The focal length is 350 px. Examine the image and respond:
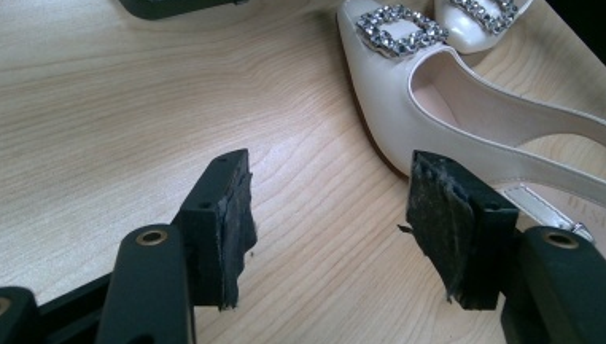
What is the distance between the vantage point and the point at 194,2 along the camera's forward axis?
19.7 centimetres

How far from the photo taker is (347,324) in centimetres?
15.9

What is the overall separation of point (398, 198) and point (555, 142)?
0.681ft

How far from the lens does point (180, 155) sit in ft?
0.526

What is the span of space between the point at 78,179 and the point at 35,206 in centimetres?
1.7

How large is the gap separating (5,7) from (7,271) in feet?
0.404

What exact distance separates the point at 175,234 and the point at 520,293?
0.233ft

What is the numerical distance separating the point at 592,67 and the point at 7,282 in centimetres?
58.4

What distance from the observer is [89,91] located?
155 millimetres

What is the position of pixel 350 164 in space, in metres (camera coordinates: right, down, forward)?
(0.028, -0.004, 0.201)

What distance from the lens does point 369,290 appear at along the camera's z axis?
171mm

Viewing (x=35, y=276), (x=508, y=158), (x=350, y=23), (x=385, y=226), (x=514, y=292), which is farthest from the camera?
(x=350, y=23)

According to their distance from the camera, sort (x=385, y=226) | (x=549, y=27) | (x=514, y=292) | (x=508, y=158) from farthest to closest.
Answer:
1. (x=549, y=27)
2. (x=385, y=226)
3. (x=508, y=158)
4. (x=514, y=292)

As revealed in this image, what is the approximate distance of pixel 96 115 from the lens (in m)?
0.152

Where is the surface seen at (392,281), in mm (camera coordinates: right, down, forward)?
(46, 56, 179)

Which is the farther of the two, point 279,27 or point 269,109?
point 279,27

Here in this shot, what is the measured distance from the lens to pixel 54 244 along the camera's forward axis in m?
0.125

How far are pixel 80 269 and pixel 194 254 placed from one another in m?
0.080

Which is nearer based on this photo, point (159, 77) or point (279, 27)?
point (159, 77)

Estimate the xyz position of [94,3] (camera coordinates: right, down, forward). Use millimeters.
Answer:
(-109, -88, 176)

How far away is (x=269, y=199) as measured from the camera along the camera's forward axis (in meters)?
0.169

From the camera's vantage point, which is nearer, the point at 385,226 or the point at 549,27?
the point at 385,226

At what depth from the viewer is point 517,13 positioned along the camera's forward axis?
29.6 centimetres
